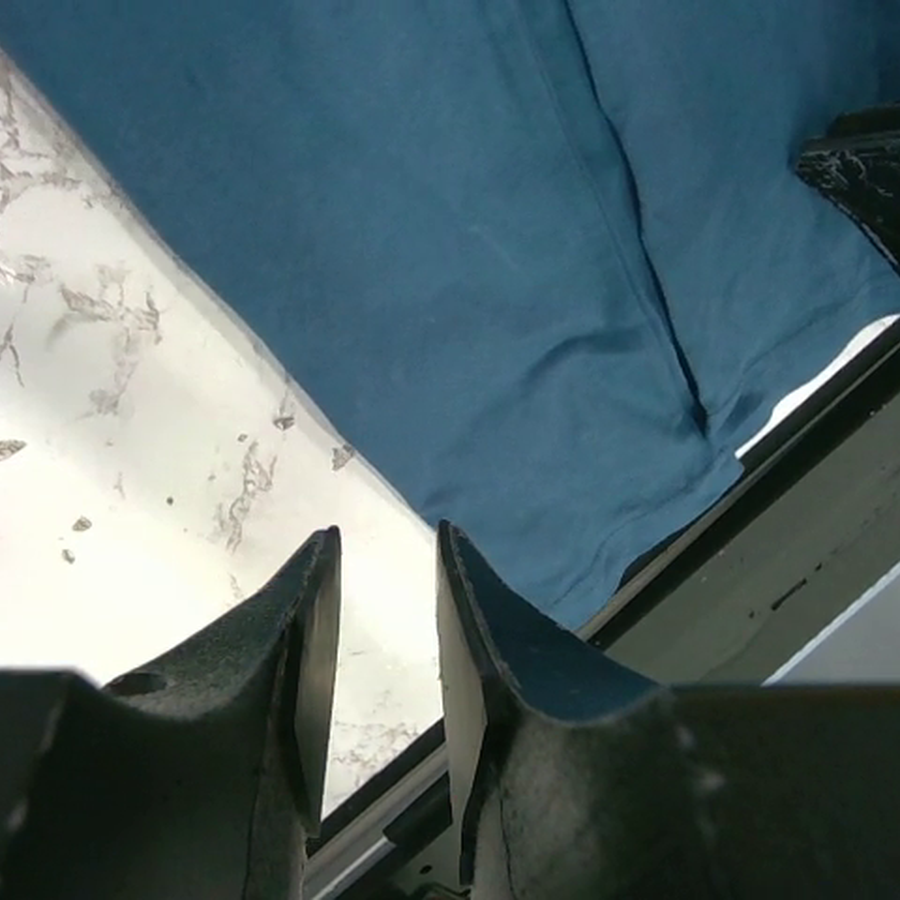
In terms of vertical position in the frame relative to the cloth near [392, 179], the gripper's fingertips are further down.
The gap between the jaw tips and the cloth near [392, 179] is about 0.117 m.
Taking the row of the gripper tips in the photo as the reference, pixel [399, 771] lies below it.
